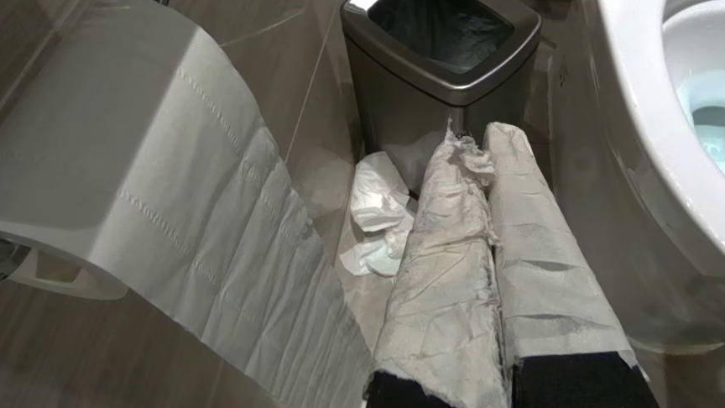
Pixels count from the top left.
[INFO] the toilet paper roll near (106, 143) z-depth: 19.4 centimetres.
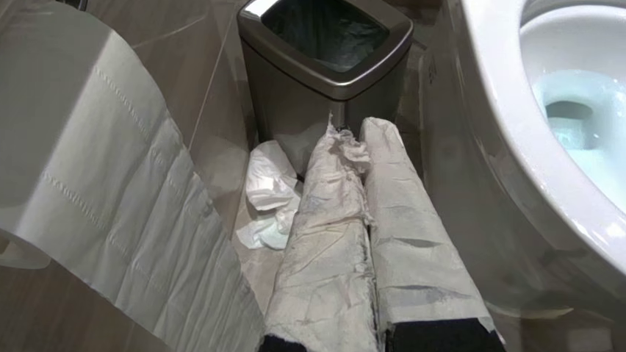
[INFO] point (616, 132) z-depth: 62.7 centimetres.
